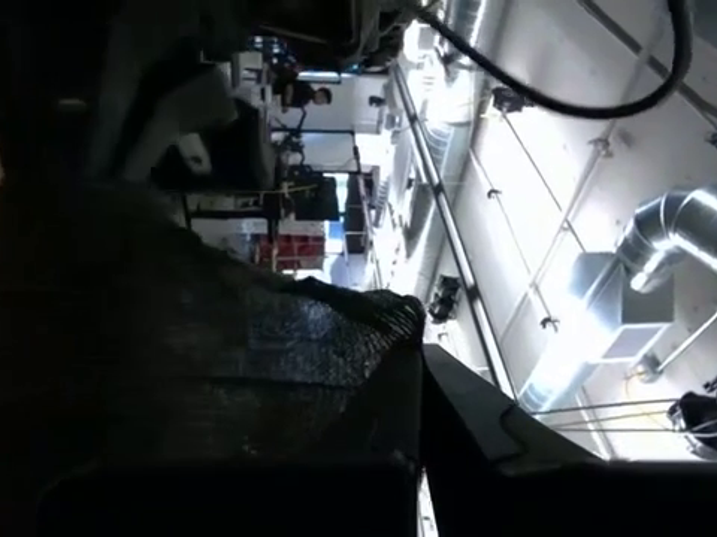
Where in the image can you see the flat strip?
(266,390)

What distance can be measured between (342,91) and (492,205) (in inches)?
80.98

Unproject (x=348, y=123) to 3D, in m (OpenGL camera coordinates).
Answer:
(-0.106, 1.624, -5.432)

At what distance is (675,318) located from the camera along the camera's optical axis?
2.613 m

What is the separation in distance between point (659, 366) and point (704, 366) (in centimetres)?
29.6

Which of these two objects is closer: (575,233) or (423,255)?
(575,233)

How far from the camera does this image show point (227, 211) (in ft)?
15.711

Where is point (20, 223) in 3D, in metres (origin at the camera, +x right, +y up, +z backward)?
(-0.085, 0.011, -0.123)

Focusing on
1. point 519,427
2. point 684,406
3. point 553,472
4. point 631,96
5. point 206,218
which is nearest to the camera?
point 553,472

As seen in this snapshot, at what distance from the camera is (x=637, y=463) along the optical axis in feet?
0.113

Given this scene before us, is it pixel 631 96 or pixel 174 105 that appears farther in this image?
pixel 631 96

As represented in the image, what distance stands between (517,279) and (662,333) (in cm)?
196.5

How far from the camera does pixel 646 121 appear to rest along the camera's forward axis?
2.947 meters

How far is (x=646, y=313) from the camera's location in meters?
2.383

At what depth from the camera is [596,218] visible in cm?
343.2

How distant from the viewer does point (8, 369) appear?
0.117 meters

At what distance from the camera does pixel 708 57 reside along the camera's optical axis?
2.498 meters

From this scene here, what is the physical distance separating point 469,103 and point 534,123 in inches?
46.16
